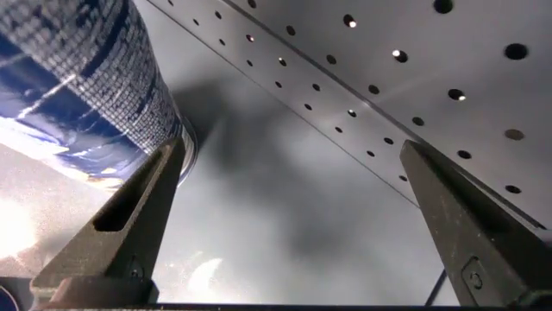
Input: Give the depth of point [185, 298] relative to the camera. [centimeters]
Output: approximately 17.1 cm
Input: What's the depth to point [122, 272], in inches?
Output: approximately 2.7 in
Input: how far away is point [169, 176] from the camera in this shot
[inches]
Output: approximately 4.1 in
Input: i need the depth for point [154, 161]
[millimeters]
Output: approximately 102 mm
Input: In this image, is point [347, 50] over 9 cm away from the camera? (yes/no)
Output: yes
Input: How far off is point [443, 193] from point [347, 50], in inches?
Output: approximately 2.7 in
